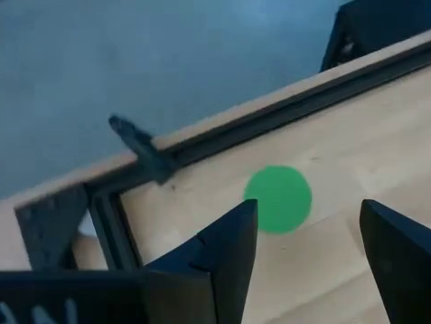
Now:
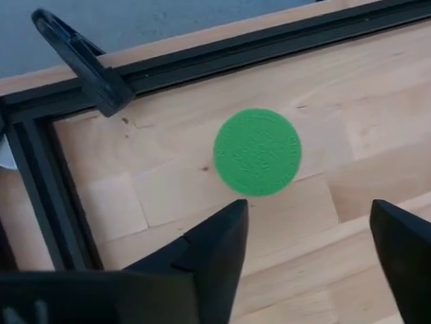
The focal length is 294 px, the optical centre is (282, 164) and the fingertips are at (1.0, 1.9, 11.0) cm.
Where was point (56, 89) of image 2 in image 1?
[123, 169]
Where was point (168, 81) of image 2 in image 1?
[205, 152]
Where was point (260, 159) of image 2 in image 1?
[280, 204]
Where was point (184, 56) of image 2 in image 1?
[216, 132]
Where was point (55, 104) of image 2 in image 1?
[122, 181]
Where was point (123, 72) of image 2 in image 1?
[171, 150]
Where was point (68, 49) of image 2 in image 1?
[132, 139]
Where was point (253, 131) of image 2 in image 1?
[272, 184]
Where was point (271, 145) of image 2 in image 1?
[287, 192]
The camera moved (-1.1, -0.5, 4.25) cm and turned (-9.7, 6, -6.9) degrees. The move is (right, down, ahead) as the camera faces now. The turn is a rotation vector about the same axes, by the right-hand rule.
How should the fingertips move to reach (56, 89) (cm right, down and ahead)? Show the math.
Same point in image 1: (123, 169)
Lens distortion: small
With the camera's turn undone = (123, 169) rotated by (9.7, -6, 6.9) degrees = (81, 95)
Disparity in x = 81 - 56 = 25 px
Pixels from centre = 81 - 282 = -201 px
Depth = (focal length · move right - pixels from centre · move ahead) / disparity = (294 · (-1.1) - (-201) · 4.25) / 25 = (-323.4 - (-854.25)) / 25 = 530.85 / 25 = 21.2 cm
Right of the camera ≈ -16.6 cm
Down from the camera ≈ -5.5 cm
Offset = (right, down, depth) - fingertips = (-16.6, -5.5, 21.2) - (1.0, 1.9, 11.0) = (-17.6, -7.4, 10.2) cm
Between the fingers? no
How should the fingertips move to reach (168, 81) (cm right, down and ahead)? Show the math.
Same point in image 1: (205, 152)
Lens distortion: small
With the camera's turn undone = (205, 152) rotated by (9.7, -6, 6.9) degrees = (174, 88)
Disparity in y = 88 - 81 = 7 px, too small to triangulate
Depth ≈ 21.8 cm
Right of the camera = (x - centre x) · depth / focal length = (168 - 282) · 21.8 / 294 = -8.5 cm
Down from the camera = (y - centre y) · depth / focal length = (81 - 164) · 21.8 / 294 = -6.2 cm
Offset = (right, down, depth) - fingertips = (-8.5, -6.2, 21.8) - (1.0, 1.9, 11.0) = (-9.5, -8.1, 10.8) cm
Between the fingers? no
